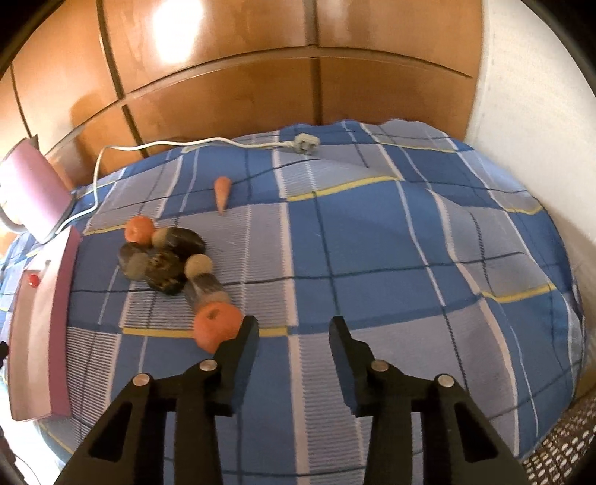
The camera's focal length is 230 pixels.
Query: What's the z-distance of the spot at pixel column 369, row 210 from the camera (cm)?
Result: around 23.1 cm
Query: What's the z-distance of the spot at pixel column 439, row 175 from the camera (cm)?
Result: around 27.9 cm
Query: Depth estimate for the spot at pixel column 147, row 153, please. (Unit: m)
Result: around 0.400 m
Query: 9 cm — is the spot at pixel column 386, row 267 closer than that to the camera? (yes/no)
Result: no
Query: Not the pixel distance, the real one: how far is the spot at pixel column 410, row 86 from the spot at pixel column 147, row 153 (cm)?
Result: around 58.4 cm
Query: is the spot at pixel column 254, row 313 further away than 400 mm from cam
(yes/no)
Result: no
